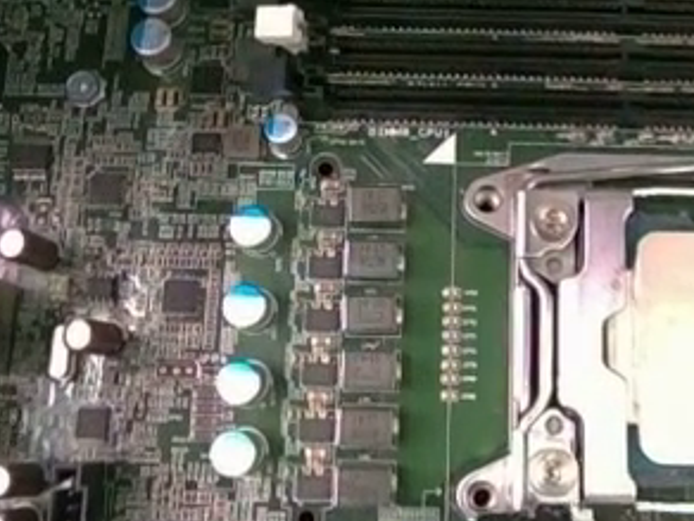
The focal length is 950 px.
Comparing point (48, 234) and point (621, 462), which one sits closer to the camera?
point (621, 462)

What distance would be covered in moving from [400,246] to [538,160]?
0.03m

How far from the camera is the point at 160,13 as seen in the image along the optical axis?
0.19 m

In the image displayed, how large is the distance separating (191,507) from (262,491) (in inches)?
0.52

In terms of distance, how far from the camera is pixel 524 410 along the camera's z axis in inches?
6.84

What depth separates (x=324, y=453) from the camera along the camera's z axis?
0.18 meters

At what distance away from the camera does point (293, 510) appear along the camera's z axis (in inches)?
7.06

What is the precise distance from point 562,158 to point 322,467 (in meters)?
0.07

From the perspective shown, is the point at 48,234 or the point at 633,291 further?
the point at 48,234

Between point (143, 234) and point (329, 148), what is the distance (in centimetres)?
4.0

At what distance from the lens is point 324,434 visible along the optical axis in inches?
7.06

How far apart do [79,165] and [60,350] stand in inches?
1.44

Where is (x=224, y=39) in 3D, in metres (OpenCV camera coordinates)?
(-0.025, -0.045, 0.195)

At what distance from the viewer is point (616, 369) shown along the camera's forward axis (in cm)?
17.1

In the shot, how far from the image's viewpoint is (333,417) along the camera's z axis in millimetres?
180

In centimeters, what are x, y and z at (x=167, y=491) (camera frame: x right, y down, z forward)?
(-3.2, 4.2, 18.2)

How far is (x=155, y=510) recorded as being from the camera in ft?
0.60

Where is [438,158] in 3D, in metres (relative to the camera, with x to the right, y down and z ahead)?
(0.018, -0.020, 0.187)

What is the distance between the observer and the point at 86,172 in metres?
0.19
